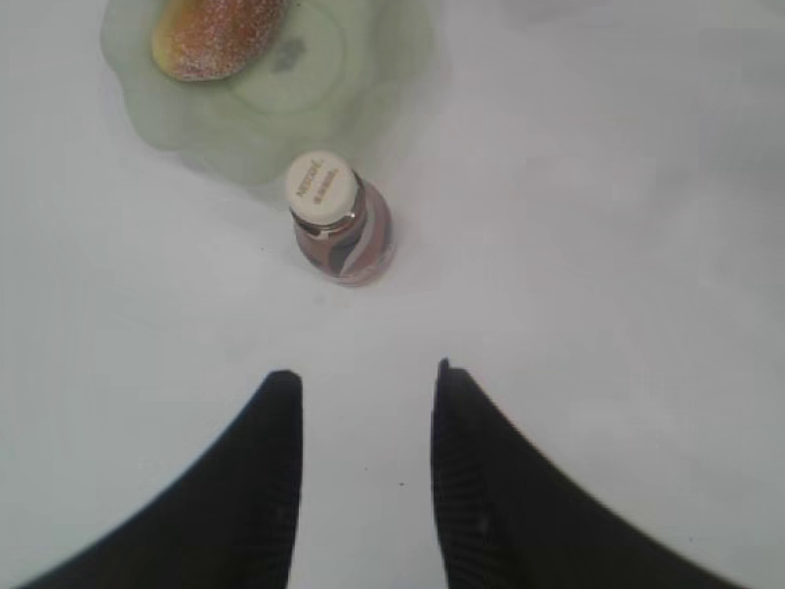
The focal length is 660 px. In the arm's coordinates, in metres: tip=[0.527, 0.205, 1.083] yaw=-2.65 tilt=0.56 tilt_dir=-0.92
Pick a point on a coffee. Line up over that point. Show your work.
Coffee: pixel (342, 220)
Going straight down, the gripper lands at: (406, 380)
Error right in the image ≈ -0.026 m
Error up in the image ≈ 0.076 m
Image right, in the arm's axes = (cos(yaw), sin(yaw)) = (cos(-2.65), sin(-2.65)) = (-0.882, -0.472)
Image up, in the arm's axes = (-sin(yaw), cos(yaw)) = (0.472, -0.882)
Move = error right * image right + error up * image up = -0.026 * (-0.882, -0.472) + 0.076 * (0.472, -0.882) = (0.059, -0.055) m
Target = tip + move = (0.527, 0.205) + (0.059, -0.055) = (0.586, 0.150) m
Distance to move = sqrt(0.059^2 + (-0.055)^2) = 0.081 m
Already lined up (within 0.02 m)? 0.081 >= 0.02, so no
